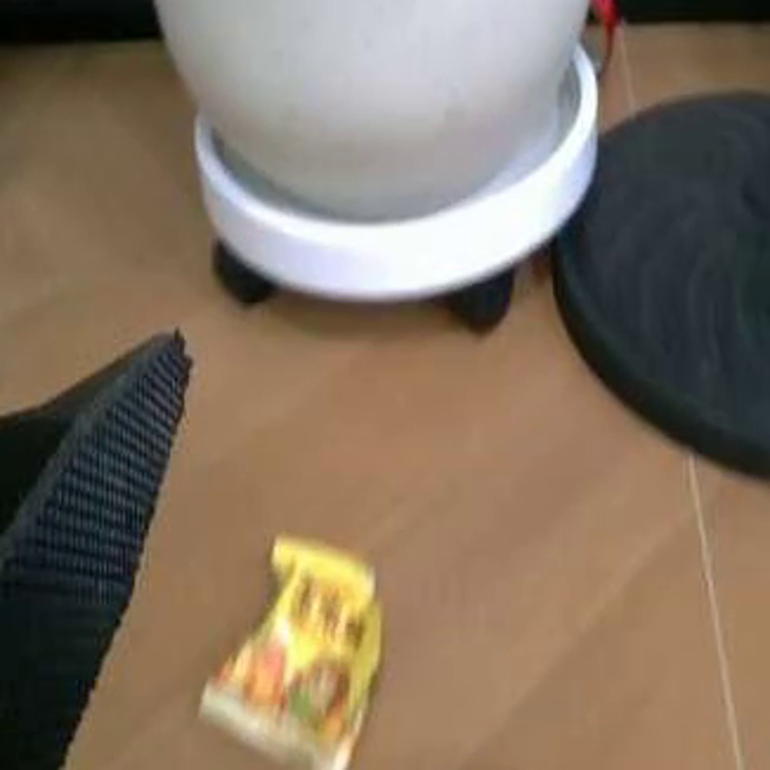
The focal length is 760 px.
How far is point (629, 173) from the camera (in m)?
0.74
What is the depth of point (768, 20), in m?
1.02
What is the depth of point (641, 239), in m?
0.68
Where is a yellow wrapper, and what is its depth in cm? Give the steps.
Pixel: (301, 662)
Edge pixels: (248, 633), (372, 692)
Size in pixels = √((372 − 248)² + (692 − 633)²) = 137 px
Actual size ≈ 8.8 cm
Distance from the camera = focal length × actual size / size in pixels = 760 × 8.8 / 137 = 48.8 cm
